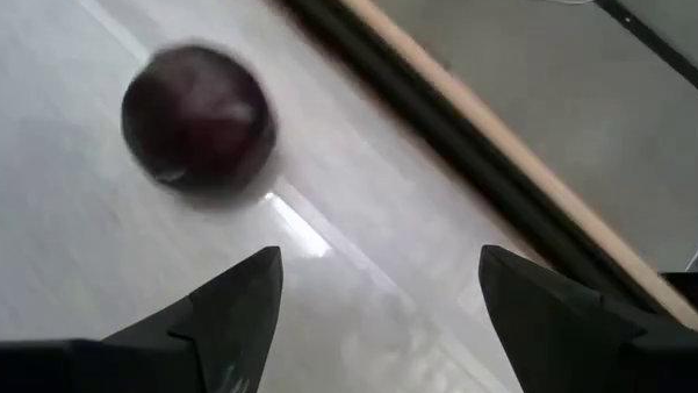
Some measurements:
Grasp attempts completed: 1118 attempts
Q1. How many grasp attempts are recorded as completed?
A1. A total of 1118 grasp attempts are recorded as completed.

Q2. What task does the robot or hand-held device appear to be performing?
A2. Possibly reaching to grasp an item

Q3. What depth would a depth sensor at the camera report for the ball @ column 196, row 105? Round it. Write numbers in words.
A3. sixteen centimetres

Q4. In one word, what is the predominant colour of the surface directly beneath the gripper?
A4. Grey

Q5. Check whether the point at column 232, row 83 lies at a greater depth than the point at column 566, row 280.
A5. yes

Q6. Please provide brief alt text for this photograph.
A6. Dark round object near an open gripper

